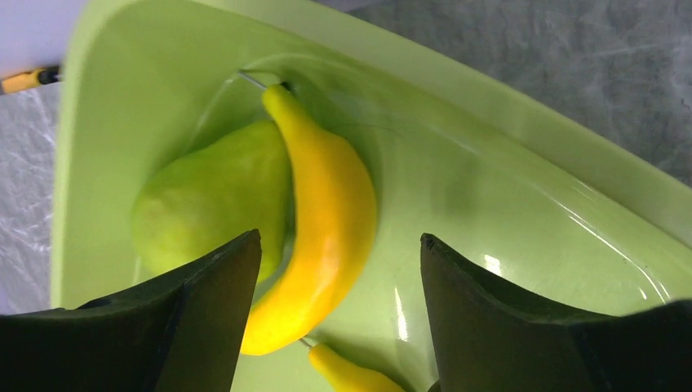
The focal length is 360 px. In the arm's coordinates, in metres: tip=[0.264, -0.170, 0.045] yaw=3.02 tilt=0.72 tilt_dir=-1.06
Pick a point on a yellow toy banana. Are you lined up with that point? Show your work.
Yellow toy banana: pixel (332, 184)
Where the gripper would land, going straight down: (342, 236)
Offset right in the image ≈ -0.008 m
Offset up in the image ≈ 0.021 m
Image right, in the arm's axes = (cos(yaw), sin(yaw)) = (cos(3.02), sin(3.02)) = (-0.993, 0.121)
Image up, in the arm's axes = (-sin(yaw), cos(yaw)) = (-0.121, -0.993)
Move = offset right × image right + offset up × image up = -0.008 × (-0.993, 0.121) + 0.021 × (-0.121, -0.993) = (0.005, -0.022) m
Target = tip + move = (0.264, -0.170) + (0.005, -0.022) = (0.269, -0.192) m
Length of the move = √(0.005² + (-0.022)²) = 0.023 m
Lined up (within 0.02 m)? 0.023 ≥ 0.02, so no
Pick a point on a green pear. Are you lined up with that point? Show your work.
Green pear: pixel (215, 196)
Where the gripper would land, going straight down: (342, 236)
Offset right in the image ≈ -0.051 m
Offset up in the image ≈ 0.016 m
Image right, in the arm's axes = (cos(yaw), sin(yaw)) = (cos(3.02), sin(3.02)) = (-0.993, 0.121)
Image up, in the arm's axes = (-sin(yaw), cos(yaw)) = (-0.121, -0.993)
Move = offset right × image right + offset up × image up = -0.051 × (-0.993, 0.121) + 0.016 × (-0.121, -0.993) = (0.049, -0.022) m
Target = tip + move = (0.264, -0.170) + (0.049, -0.022) = (0.313, -0.192) m
Length of the move = √(0.049² + (-0.022)²) = 0.054 m
Lined up (within 0.02 m)? 0.054 ≥ 0.02, so no
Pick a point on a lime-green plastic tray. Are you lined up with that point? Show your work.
Lime-green plastic tray: pixel (500, 179)
Where the gripper would land, going straight down: (342, 236)
Offset right in the image ≈ 0.057 m
Offset up in the image ≈ 0.025 m
Image right, in the arm's axes = (cos(yaw), sin(yaw)) = (cos(3.02), sin(3.02)) = (-0.993, 0.121)
Image up, in the arm's axes = (-sin(yaw), cos(yaw)) = (-0.121, -0.993)
Move = offset right × image right + offset up × image up = 0.057 × (-0.993, 0.121) + 0.025 × (-0.121, -0.993) = (-0.060, -0.018) m
Target = tip + move = (0.264, -0.170) + (-0.060, -0.018) = (0.204, -0.188) m
Length of the move = √((-0.060)² + (-0.018)²) = 0.063 m
Lined up (within 0.02 m)? 0.063 ≥ 0.02, so no
